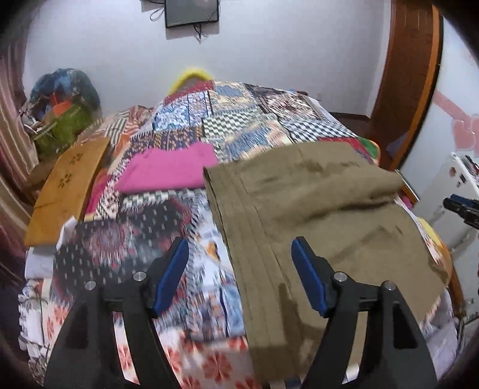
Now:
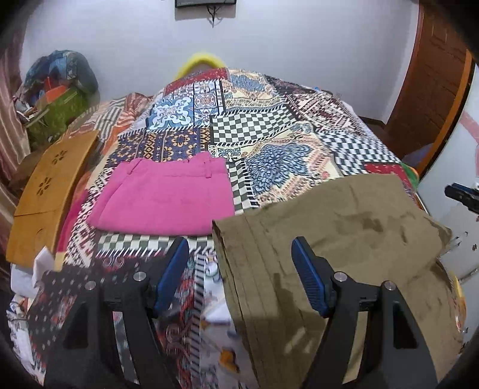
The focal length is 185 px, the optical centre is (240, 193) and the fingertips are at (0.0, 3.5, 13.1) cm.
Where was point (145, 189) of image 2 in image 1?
[157, 166]
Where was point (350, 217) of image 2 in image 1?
[297, 165]
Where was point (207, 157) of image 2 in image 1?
[200, 144]
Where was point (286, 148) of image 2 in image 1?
[254, 131]
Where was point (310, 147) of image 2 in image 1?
[271, 129]
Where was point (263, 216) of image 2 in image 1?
[235, 165]
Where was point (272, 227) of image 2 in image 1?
[240, 170]
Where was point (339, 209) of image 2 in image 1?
[289, 161]
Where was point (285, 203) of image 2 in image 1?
[249, 157]
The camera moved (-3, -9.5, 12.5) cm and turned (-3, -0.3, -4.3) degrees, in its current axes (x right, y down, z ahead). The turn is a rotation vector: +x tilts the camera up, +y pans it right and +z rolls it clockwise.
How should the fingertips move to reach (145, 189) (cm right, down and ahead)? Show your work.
In image 1: (157, 166)
Lens distortion: too large to triangulate
Depth ~ 27.2 cm
Right of the camera ~ -15.5 cm
Down from the camera ~ -0.6 cm
Offset = (right, down, depth) - fingertips = (-15.5, -0.6, 27.2) - (0.0, 3.5, 13.1) = (-15.5, -4.1, 14.1) cm
Is that point where the fingertips would close? no
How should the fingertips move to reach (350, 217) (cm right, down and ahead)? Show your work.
In image 1: (297, 165)
Lens distortion: too large to triangulate
Depth ~ 20.2 cm
Right of the camera ~ 13.9 cm
Down from the camera ~ 3.1 cm
Offset = (right, down, depth) - fingertips = (13.9, 3.1, 20.2) - (0.0, 3.5, 13.1) = (13.9, -0.4, 7.1) cm
Is that point where the fingertips would close? no
